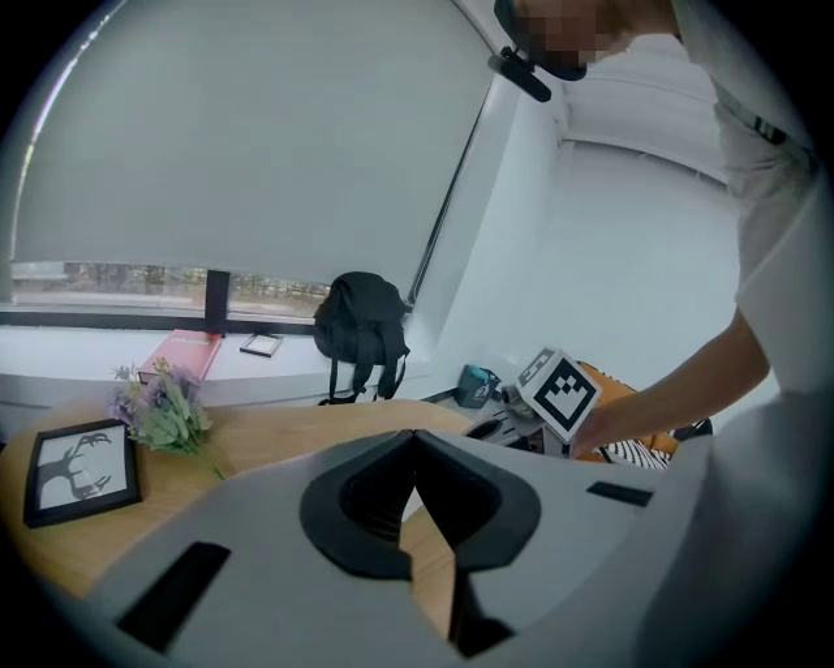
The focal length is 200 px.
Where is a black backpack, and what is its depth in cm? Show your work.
Position in the image: (362, 309)
Edges: (356, 272), (365, 388)
Apparent span = √((365 - 356)² + (388 - 272)²) = 116 px
Physical span ≈ 44.1 cm
Distance from the camera = focal length · physical span / apparent span = 200 · 44.1 / 116 = 76.0 cm
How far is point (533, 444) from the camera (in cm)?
15.6
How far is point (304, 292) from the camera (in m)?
0.787
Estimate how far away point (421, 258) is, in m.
1.003
